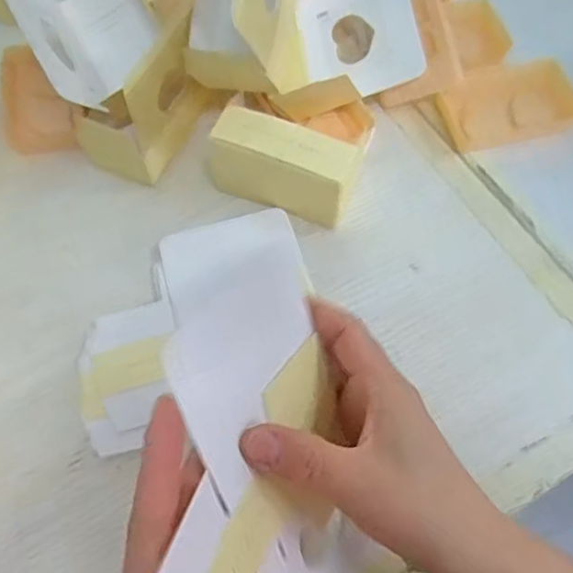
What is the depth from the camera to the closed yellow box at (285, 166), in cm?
44.1
